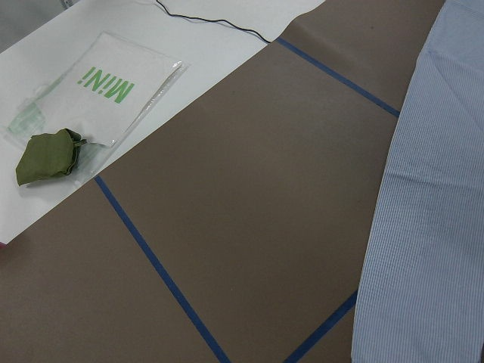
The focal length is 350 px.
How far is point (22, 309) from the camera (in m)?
0.49
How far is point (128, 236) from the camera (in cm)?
51.1
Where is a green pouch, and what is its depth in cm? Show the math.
Pixel: (49, 155)
Endpoints: (19, 161), (80, 149)
Apparent span = √((80 - 19)² + (161 - 149)²) = 62 px
True span ≈ 12.6 cm
Distance = focal length · true span / apparent span = 350 · 12.6 / 62 = 71.1 cm
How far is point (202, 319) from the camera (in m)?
0.44
